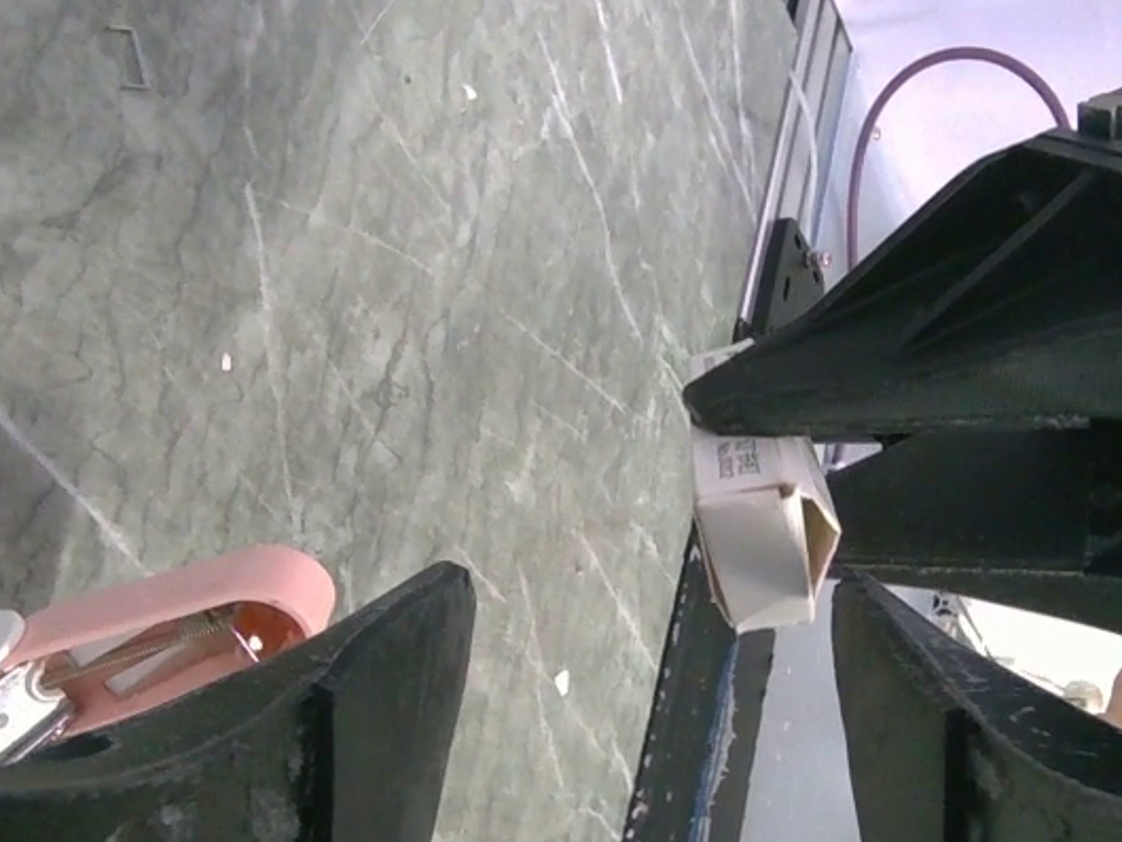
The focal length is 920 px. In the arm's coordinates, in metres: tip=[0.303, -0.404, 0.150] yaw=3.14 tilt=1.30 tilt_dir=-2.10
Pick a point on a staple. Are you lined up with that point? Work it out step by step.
Staple: at (130, 85)
Spot straight below the gripper: (157, 566)
Gap right in the picture ≈ -0.017 m
Gap up in the picture ≈ 0.110 m
Picture right, in the arm's axes = (cos(yaw), sin(yaw)) = (cos(3.14), sin(3.14)) = (-1.000, 0.002)
Picture up, in the arm's axes = (-sin(yaw), cos(yaw)) = (-0.002, -1.000)
Move = gap right × picture right + gap up × picture up = -0.017 × (-1.000, 0.002) + 0.110 × (-0.002, -1.000) = (0.017, -0.110) m
New position = tip + move = (0.303, -0.404) + (0.017, -0.110) = (0.320, -0.514) m
Distance to move = √(0.017² + (-0.110)²) = 0.111 m
Lined up (within 0.02 m)? 0.111 ≥ 0.02, so no
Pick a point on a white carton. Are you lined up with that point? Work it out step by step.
White carton: at (765, 519)
Spot straight below the gripper: (157, 566)
Gap right in the picture ≈ 0.008 m
Gap up in the picture ≈ 0.010 m
Picture right, in the arm's axes = (cos(yaw), sin(yaw)) = (cos(3.14), sin(3.14)) = (-1.000, 0.002)
Picture up, in the arm's axes = (-sin(yaw), cos(yaw)) = (-0.002, -1.000)
Move = gap right × picture right + gap up × picture up = 0.008 × (-1.000, 0.002) + 0.010 × (-0.002, -1.000) = (-0.008, -0.010) m
New position = tip + move = (0.303, -0.404) + (-0.008, -0.010) = (0.295, -0.414) m
Distance to move = √((-0.008)² + (-0.010)²) = 0.013 m
Lined up (within 0.02 m)? 0.013 < 0.02, so yes
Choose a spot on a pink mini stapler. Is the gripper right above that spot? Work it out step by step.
Pink mini stapler: at (17, 680)
Spot straight below the gripper: (157, 566)
Gap right in the picture ≈ -0.038 m
Gap up in the picture ≈ -0.021 m
Picture right, in the arm's axes = (cos(yaw), sin(yaw)) = (cos(3.14), sin(3.14)) = (-1.000, 0.002)
Picture up, in the arm's axes = (-sin(yaw), cos(yaw)) = (-0.002, -1.000)
Move = gap right × picture right + gap up × picture up = -0.038 × (-1.000, 0.002) + (-0.021) × (-0.002, -1.000) = (0.038, 0.021) m
New position = tip + move = (0.303, -0.404) + (0.038, 0.021) = (0.341, -0.383) m
Distance to move = √(0.038² + 0.021²) = 0.043 m
Lined up (within 0.02 m)? 0.043 ≥ 0.02, so no
